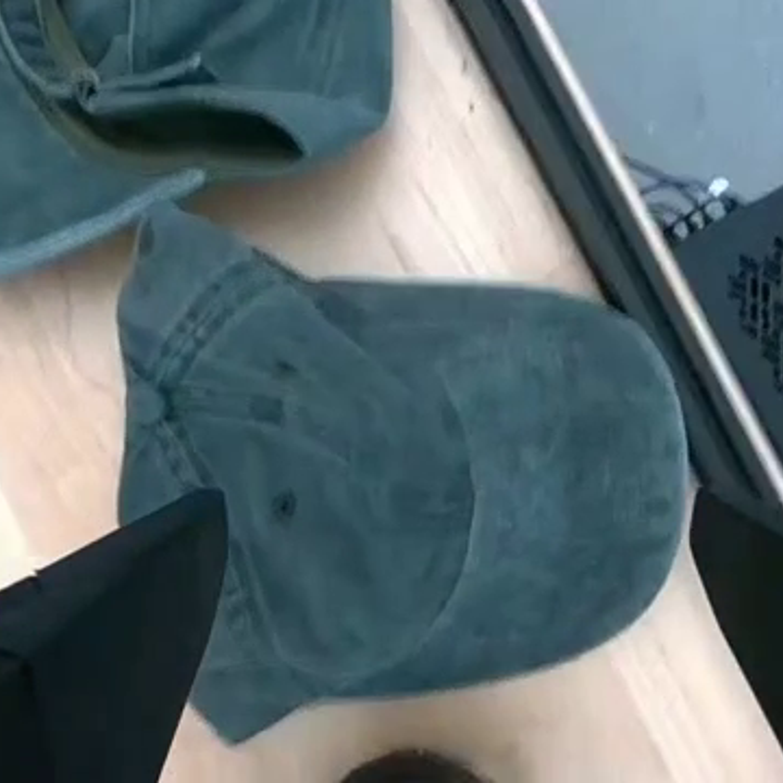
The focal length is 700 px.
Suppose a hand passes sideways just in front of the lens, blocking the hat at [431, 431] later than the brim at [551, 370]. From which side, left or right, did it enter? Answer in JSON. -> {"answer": "right"}
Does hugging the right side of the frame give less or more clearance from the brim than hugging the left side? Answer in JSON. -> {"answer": "less"}
